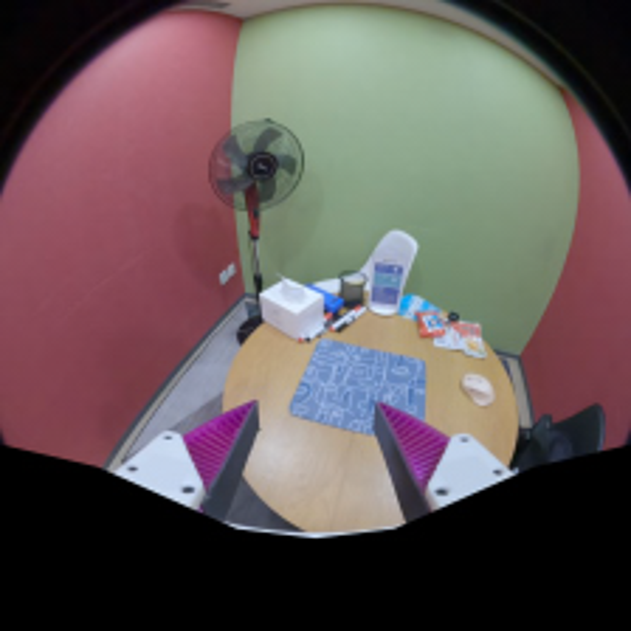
The distance from the camera to the black standing fan at column 260, row 170 exceeds that to the round wooden table at column 311, row 480 by 51.9 centimetres.
Comparing the white box at column 291, row 302 and the point at column 164, row 221, the smaller distance from the camera belongs to the white box at column 291, row 302.
Weighing the point at column 353, row 480 against the white jug at column 392, row 271 for camera distance, the nearer is the point at column 353, row 480.
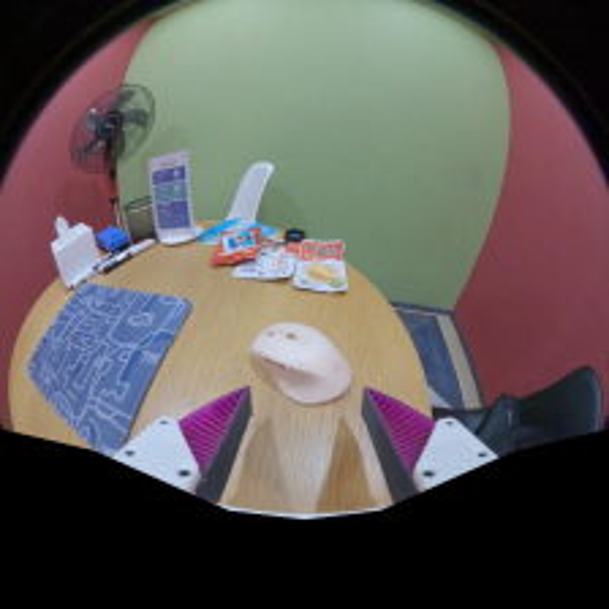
The distance from the camera to the point at column 477, row 205 exceeds that to the stand at column 172, row 197 by 59.7 centimetres.
Comparing the blue-grey patterned mouse mat at column 110, row 354 and the point at column 150, row 145, the smaller distance from the camera belongs to the blue-grey patterned mouse mat at column 110, row 354.
Weighing the point at column 471, row 191 against the round wooden table at column 259, row 305 for camera distance, the nearer is the round wooden table at column 259, row 305.
